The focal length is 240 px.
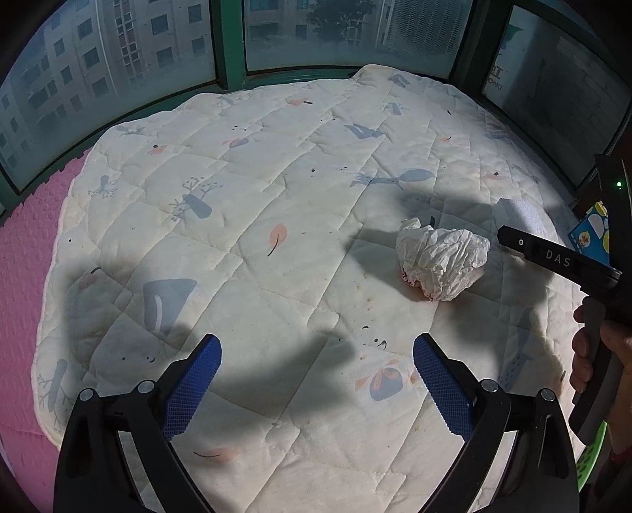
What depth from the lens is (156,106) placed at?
296 millimetres

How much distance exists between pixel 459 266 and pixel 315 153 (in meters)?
0.18

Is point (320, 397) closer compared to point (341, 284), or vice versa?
point (320, 397)

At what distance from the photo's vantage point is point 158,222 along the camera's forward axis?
18.0 cm

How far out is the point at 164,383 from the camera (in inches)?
2.66

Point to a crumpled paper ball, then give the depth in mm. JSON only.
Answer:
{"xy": [442, 262], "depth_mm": 129}

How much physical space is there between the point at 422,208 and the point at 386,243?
6.1 cm

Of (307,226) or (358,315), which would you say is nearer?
(358,315)

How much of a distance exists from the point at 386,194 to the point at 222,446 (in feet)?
0.77

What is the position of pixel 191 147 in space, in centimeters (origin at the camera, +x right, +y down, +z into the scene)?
(-14.5, -14.2, 23.3)

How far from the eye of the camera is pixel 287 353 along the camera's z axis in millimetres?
141

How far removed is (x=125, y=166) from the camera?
218 mm

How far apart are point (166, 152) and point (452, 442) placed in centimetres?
39.3

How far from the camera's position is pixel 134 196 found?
19.5 centimetres

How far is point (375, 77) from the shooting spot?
352 millimetres

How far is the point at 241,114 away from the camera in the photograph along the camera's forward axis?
27.2cm

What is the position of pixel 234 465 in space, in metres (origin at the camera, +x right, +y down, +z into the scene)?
(-0.048, 0.118, 0.104)

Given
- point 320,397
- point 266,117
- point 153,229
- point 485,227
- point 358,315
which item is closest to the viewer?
point 320,397
